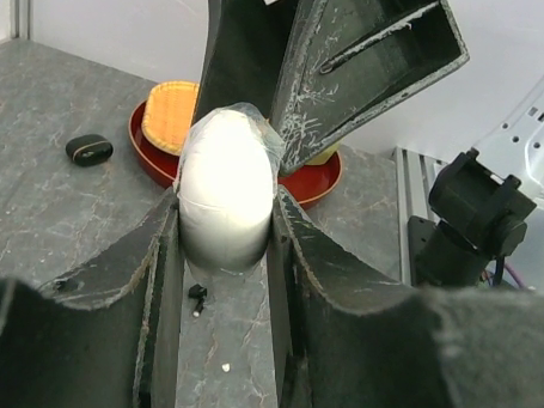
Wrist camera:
- If you use the white pill-shaped capsule as a reference, is the orange bowl at (311, 183) on the left or the right in the photo?
- Right.
- To reach where the orange bowl at (311, 183) sits, must the white pill-shaped capsule move closer to the camera or farther from the camera?
- Farther.
- Does the white pill-shaped capsule measure narrower than 50 mm?
- Yes.
